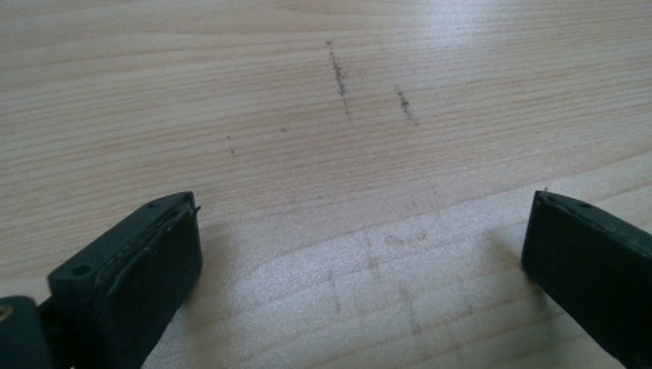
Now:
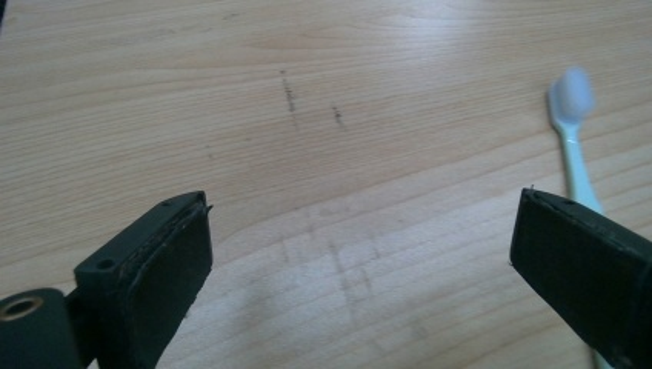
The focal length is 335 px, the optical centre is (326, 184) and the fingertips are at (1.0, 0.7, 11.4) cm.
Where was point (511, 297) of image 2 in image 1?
out of view
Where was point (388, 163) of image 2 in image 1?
[477, 173]
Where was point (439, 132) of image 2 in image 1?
[544, 133]
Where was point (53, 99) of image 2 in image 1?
[31, 66]
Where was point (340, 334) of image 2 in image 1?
out of view
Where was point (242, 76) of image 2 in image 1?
[276, 46]
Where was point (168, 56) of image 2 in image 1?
[181, 17]
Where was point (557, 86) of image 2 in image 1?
out of view
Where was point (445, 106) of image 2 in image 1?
[550, 97]
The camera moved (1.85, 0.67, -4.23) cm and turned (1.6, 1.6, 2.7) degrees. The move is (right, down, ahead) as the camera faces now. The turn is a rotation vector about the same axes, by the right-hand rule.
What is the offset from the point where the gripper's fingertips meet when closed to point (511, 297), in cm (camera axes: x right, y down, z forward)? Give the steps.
Match in image 1: out of view, so can't triangulate
Depth ≈ 12.5 cm
Right of the camera = (x − centre x) × depth / focal length = (511 − 326) × 12.5 / 335 = 6.9 cm
Down from the camera = (y − centre y) × depth / focal length = (297 − 184) × 12.5 / 335 = 4.2 cm
Offset = (right, down, depth) − fingertips = (6.9, 4.2, 12.5) − (1.0, 0.7, 11.4) = (5.9, 3.5, 1.1) cm
Would the fingertips close on that exact spot? no
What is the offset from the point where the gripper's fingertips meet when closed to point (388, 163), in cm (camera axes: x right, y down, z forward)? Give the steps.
Match in image 1: (477, 173)
Lens distortion: small
Corrected for the turn = (477, 173) rotated by (-1.6, -1.6, -2.7) degrees = (465, 176)
Disparity in x = 465 − 388 = 77 px
Pixels from centre = 465 − 326 = 139 px
Depth = (focal length × move right − pixels from centre × move ahead) / disparity = (335 × 1.85 − 139 × (-4.23)) / 77 = (619.75 − (-587.97)) / 77 = 1207.72 / 77 = 15.7 cm
Right of the camera = (x − centre x) × depth / focal length = (388 − 326) × 15.7 / 335 = 2.9 cm
Down from the camera = (y − centre y) × depth / focal length = (163 − 184) × 15.7 / 335 = -1.0 cm
Offset = (right, down, depth) − fingertips = (2.9, -1.0, 15.7) − (1.0, 0.7, 11.4) = (1.9, -1.7, 4.3) cm
Would the fingertips close on that exact spot? no
